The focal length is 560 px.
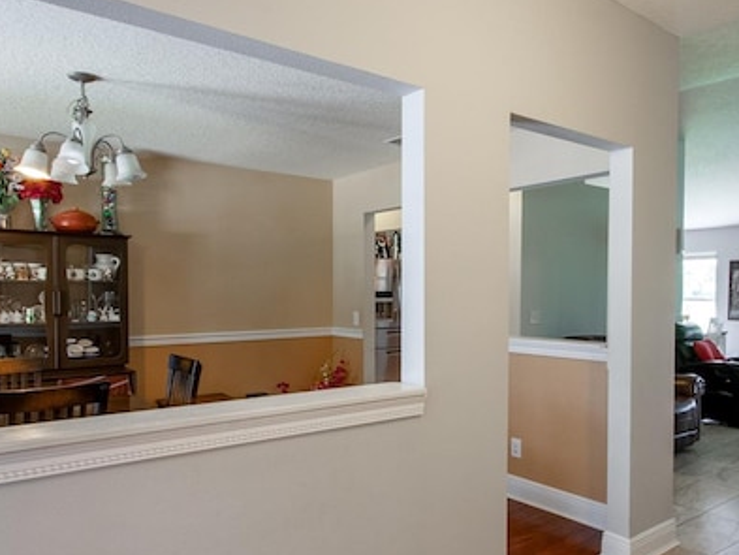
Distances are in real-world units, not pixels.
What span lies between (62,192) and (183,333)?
4.52 feet

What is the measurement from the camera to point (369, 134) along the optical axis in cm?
400

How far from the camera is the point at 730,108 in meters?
4.05

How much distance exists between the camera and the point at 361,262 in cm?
530

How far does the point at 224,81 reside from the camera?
3040 mm

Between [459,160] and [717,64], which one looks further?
[717,64]

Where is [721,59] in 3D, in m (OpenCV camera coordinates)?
(2.05, -1.26, 3.27)

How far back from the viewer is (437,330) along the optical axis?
1.93 metres

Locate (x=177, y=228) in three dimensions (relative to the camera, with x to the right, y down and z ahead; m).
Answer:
(-1.59, -0.39, 4.81)

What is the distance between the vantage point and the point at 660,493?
2.74m

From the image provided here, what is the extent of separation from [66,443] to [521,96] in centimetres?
190

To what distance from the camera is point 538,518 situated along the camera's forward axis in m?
3.19

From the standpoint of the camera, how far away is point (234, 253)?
5113 mm

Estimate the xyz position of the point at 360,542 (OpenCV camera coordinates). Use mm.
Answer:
(-28, 847, 1739)

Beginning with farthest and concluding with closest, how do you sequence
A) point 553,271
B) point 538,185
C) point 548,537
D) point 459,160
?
point 553,271, point 538,185, point 548,537, point 459,160

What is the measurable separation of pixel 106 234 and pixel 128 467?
3.16m

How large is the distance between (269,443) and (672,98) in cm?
260

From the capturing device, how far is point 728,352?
9.00 metres

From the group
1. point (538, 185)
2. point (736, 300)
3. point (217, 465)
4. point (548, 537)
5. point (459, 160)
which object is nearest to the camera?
point (217, 465)

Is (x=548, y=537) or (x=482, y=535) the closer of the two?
(x=482, y=535)

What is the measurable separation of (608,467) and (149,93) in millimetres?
3156

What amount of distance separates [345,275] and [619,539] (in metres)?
3.51

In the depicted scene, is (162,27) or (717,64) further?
(717,64)
